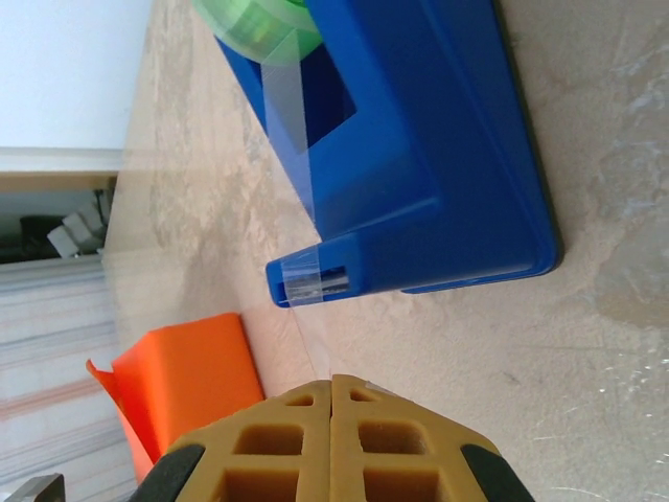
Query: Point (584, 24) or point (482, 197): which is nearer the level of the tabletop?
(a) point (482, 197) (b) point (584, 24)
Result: b
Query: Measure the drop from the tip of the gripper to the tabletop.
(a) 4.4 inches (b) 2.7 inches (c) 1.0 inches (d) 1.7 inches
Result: b
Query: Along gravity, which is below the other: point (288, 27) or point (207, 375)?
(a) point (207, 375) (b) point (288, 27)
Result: a
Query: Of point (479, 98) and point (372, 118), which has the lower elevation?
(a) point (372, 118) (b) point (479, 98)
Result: b
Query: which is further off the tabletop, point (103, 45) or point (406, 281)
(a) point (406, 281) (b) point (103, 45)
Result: a
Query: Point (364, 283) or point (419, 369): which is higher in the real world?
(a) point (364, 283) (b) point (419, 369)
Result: a
